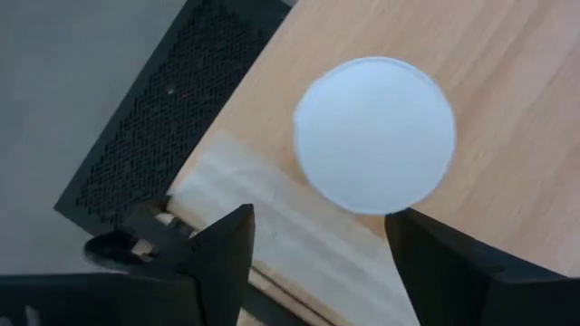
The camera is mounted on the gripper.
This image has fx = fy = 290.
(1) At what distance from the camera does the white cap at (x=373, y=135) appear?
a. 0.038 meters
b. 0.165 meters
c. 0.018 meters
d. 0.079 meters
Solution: d
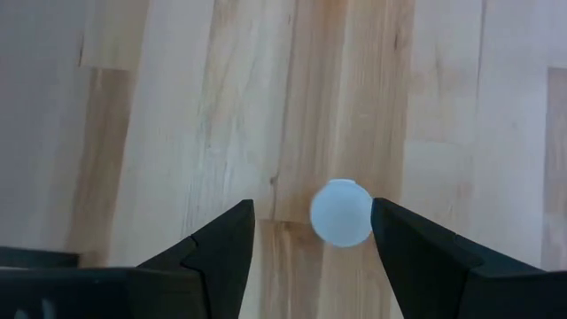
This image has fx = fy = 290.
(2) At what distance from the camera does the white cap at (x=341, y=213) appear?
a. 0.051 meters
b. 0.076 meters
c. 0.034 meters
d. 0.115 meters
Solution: d
